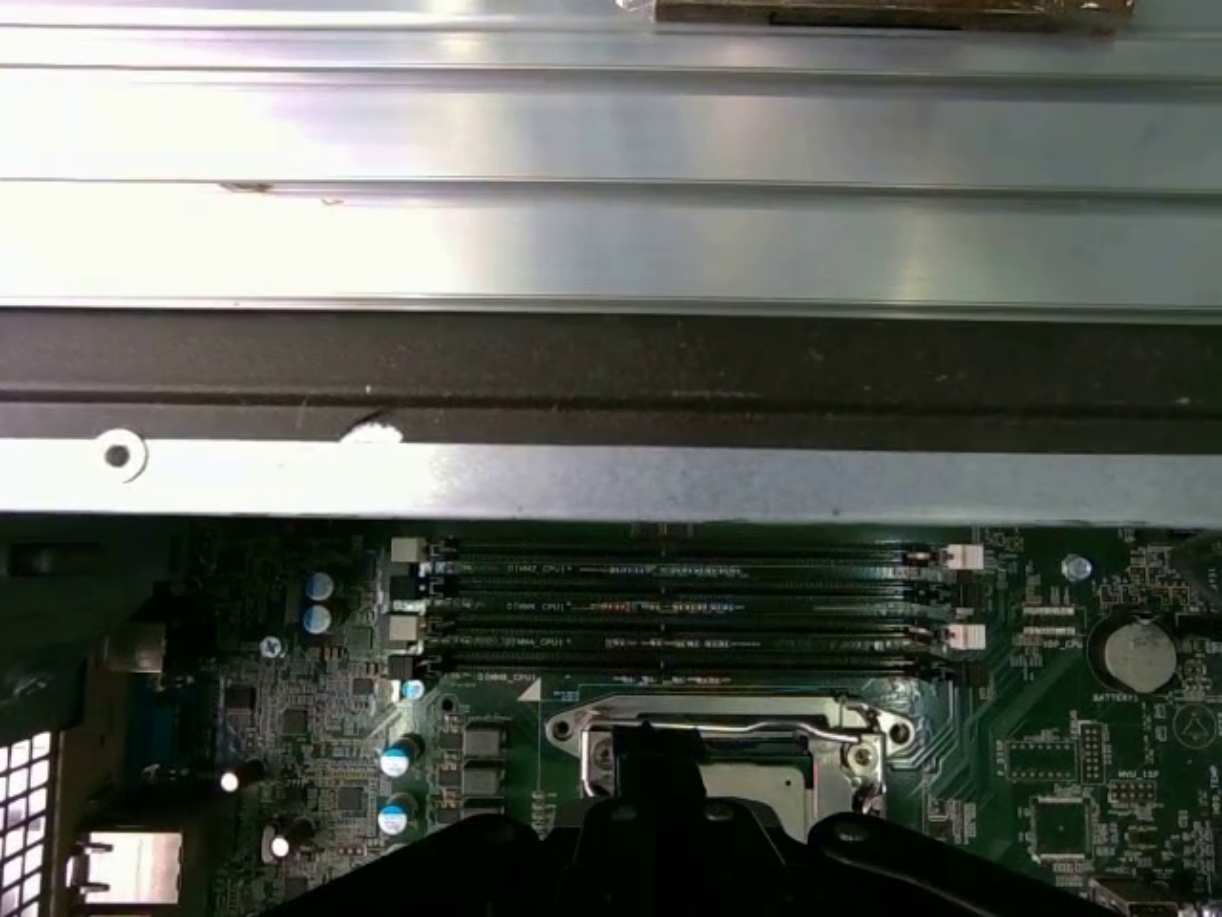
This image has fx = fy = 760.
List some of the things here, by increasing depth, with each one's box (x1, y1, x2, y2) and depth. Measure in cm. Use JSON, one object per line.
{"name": "blue-topped capacitor", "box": [378, 793, 420, 837], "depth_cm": 20.0}
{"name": "blue-topped capacitor", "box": [380, 736, 424, 779], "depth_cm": 20.1}
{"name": "blue-topped capacitor", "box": [302, 604, 332, 636], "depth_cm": 20.4}
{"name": "blue-topped capacitor", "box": [304, 571, 336, 602], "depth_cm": 20.6}
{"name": "black memory slot", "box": [426, 648, 957, 678], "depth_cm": 20.6}
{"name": "black memory slot", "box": [426, 611, 941, 642], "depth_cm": 20.9}
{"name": "black memory slot", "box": [428, 629, 928, 669], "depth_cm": 21.2}
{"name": "green computer motherboard", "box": [132, 522, 1222, 917], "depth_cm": 21.2}
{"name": "black memory slot", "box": [430, 592, 949, 621], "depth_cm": 21.2}
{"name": "black memory slot", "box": [430, 577, 949, 604], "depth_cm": 21.3}

